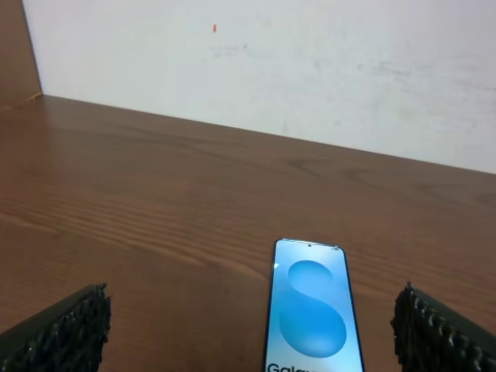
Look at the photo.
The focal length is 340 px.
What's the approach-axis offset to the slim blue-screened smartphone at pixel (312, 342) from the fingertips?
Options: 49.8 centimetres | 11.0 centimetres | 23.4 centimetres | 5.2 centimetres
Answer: 11.0 centimetres
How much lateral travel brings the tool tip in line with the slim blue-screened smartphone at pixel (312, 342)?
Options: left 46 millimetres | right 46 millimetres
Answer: right 46 millimetres
